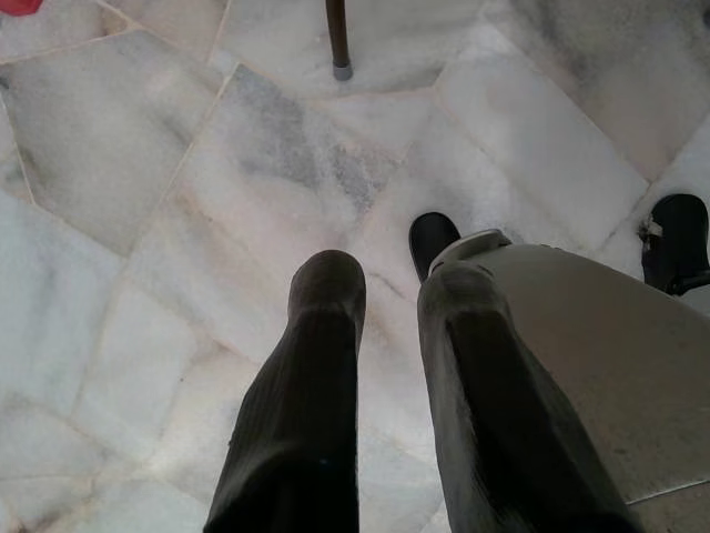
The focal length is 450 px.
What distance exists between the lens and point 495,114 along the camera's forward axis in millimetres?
585

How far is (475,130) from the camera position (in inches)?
23.18

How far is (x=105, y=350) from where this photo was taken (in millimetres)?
681

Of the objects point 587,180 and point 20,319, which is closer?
point 587,180

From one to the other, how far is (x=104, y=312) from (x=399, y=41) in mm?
572

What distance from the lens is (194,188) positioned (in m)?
0.634

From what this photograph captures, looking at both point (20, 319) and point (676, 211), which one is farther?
point (20, 319)

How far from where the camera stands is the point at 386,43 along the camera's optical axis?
1.923 ft

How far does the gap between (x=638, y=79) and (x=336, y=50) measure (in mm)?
381

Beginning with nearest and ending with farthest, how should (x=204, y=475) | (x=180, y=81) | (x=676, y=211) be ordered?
1. (x=676, y=211)
2. (x=180, y=81)
3. (x=204, y=475)

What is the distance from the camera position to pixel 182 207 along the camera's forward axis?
64.0 centimetres

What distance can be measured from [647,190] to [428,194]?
280 millimetres

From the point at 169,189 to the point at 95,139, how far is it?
12.7cm

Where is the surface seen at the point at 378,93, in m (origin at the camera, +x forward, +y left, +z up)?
(0.594, -0.030, 0.219)

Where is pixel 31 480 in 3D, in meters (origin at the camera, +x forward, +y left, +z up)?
(0.726, 0.524, -0.357)

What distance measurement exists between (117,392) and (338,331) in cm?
74.1

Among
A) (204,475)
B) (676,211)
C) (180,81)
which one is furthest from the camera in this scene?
(204,475)

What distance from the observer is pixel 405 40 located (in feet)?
1.915

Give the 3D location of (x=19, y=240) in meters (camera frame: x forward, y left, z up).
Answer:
(0.674, 0.504, 0.029)

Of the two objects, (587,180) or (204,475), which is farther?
(204,475)

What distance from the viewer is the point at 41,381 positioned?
70.1 centimetres

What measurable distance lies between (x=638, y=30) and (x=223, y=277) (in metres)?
0.630

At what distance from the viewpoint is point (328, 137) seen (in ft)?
1.992
